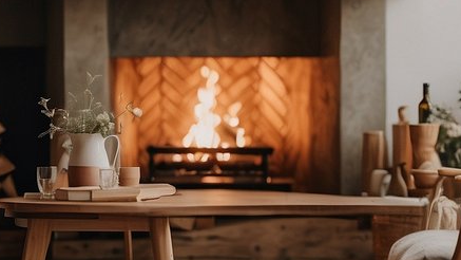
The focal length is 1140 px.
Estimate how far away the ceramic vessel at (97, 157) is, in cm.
353.1
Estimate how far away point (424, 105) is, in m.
5.41
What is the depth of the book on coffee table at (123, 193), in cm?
339.8
